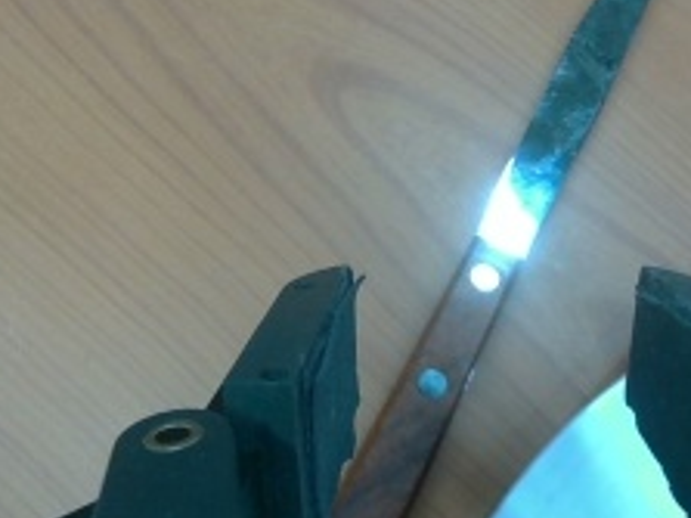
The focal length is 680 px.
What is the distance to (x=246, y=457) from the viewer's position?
7.4 cm

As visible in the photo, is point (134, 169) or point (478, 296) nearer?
point (478, 296)

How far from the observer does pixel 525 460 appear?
14.3cm

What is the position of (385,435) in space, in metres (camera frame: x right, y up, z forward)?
(0.009, -0.039, 0.147)

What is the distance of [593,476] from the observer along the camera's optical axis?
11.3cm

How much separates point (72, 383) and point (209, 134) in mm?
69

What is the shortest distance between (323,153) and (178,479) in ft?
0.40

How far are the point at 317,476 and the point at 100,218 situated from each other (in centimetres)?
11.8

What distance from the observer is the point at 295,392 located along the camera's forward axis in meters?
0.07

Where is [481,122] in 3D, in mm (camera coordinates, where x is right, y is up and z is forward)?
(36, 36, 177)

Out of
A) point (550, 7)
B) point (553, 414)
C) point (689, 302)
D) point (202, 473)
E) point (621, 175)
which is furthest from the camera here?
point (550, 7)

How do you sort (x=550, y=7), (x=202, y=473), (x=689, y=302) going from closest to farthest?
(x=202, y=473), (x=689, y=302), (x=550, y=7)

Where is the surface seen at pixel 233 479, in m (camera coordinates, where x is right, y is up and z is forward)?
(-0.010, -0.021, 0.065)

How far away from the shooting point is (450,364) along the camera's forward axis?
0.500 ft

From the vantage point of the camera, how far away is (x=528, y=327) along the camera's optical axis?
0.15 meters

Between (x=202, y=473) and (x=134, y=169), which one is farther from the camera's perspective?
(x=134, y=169)

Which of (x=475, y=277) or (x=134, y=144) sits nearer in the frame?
(x=475, y=277)

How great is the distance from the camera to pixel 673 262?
0.518 ft

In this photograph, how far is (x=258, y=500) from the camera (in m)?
0.07

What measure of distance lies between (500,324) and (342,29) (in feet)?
0.31

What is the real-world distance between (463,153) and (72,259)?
0.324 ft

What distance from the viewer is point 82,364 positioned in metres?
0.16
